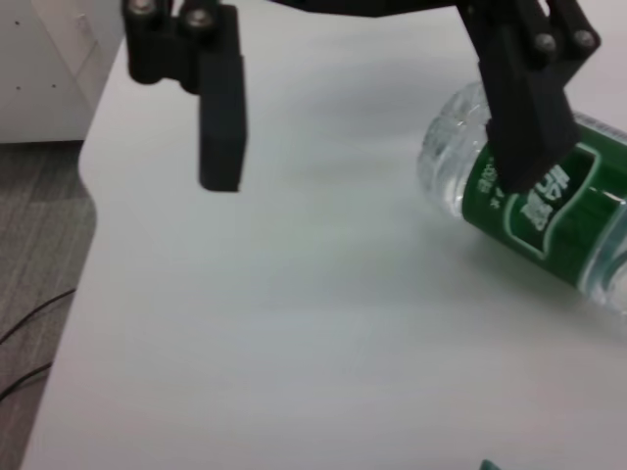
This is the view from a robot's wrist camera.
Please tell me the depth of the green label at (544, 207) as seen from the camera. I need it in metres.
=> Approximately 0.213 m.
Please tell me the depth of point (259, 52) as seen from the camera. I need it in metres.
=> Approximately 0.385 m.
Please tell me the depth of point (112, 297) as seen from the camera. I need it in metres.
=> Approximately 0.277 m.
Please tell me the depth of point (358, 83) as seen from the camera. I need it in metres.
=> Approximately 0.350 m.
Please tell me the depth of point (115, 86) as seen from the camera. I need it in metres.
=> Approximately 0.384 m.
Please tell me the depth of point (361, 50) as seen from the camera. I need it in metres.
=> Approximately 0.370 m.
